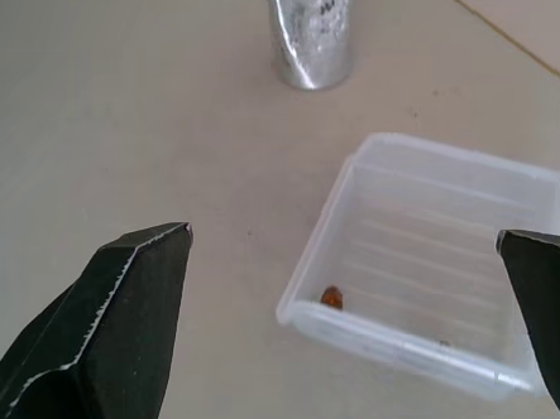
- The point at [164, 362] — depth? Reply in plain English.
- From where the picture was taken, the point at [164, 362] is about 8.6 centimetres away.
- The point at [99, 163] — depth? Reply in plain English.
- From where the picture was taken, the point at [99, 163] is about 30.7 centimetres away.
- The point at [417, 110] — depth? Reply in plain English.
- From where the picture was taken, the point at [417, 110] is about 30.8 centimetres away.
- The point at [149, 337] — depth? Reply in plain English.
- From where the picture was taken, the point at [149, 337] is about 7.9 centimetres away.
